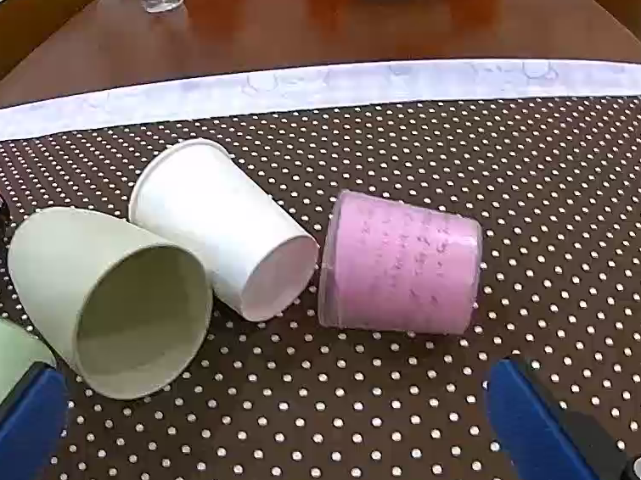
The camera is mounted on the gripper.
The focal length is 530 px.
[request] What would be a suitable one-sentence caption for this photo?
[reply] Several cups lie on their sides on a polka-dot cloth between the blue tips of a gripper.
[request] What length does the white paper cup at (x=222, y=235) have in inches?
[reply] 4.3 inches.
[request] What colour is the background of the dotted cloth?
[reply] Dark brown
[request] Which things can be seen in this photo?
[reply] Cups, a dotted cloth, a wooden surface, blue gripper tips
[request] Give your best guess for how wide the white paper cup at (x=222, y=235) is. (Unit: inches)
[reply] Something like 2.0 inches.
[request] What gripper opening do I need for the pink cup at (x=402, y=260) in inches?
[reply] roughly 2.8 inches
